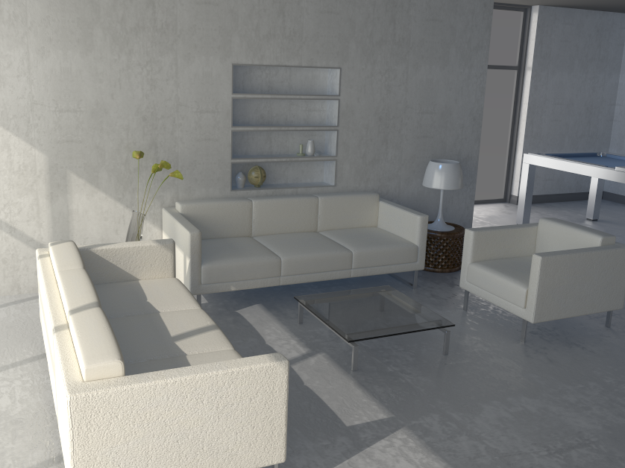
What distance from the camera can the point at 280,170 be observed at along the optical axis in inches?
221

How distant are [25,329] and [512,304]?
10.2 feet

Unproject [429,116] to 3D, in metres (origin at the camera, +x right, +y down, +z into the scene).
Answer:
(1.04, -1.04, 5.86)

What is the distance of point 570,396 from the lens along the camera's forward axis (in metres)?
3.58

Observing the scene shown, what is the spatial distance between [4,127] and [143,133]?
0.93m

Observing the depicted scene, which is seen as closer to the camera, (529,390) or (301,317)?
(529,390)

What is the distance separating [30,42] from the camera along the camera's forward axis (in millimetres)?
4387

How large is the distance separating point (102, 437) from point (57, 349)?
45 centimetres

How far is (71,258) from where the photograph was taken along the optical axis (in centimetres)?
344

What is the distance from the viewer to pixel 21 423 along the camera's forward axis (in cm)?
309

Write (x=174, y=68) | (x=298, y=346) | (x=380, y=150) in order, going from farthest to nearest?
(x=380, y=150) → (x=174, y=68) → (x=298, y=346)

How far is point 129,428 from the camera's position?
7.55 feet

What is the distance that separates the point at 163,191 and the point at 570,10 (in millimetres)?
6030

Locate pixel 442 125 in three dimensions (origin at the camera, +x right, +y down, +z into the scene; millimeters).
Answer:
(1170, -976, 5945)

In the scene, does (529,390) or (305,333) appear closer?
(529,390)

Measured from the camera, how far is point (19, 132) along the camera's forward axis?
14.7ft

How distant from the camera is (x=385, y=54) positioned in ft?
18.1

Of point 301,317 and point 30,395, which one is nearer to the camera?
point 30,395

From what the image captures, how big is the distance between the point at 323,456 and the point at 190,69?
10.1 ft

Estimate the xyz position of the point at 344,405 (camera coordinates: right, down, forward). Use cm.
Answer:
(16, 87, 339)

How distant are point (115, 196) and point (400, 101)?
99.2 inches

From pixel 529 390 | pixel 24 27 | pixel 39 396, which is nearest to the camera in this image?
pixel 39 396

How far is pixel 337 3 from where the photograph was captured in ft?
17.2
